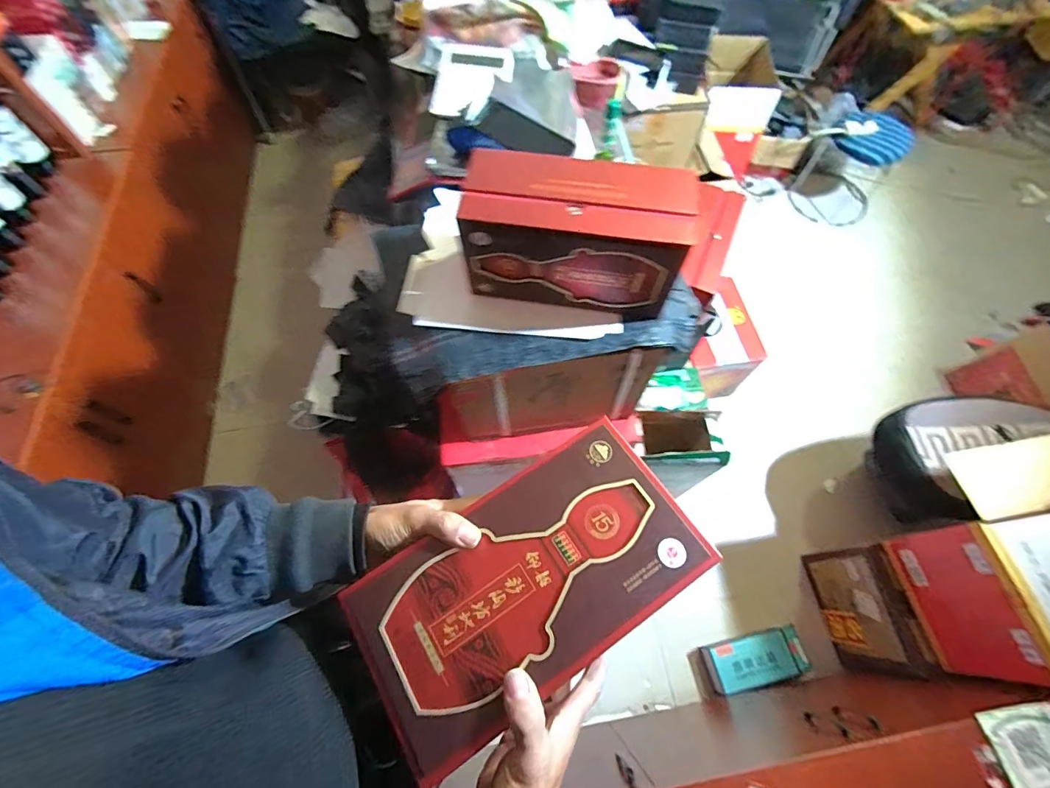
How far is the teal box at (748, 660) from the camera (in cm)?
124.6
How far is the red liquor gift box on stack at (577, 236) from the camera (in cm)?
63.3
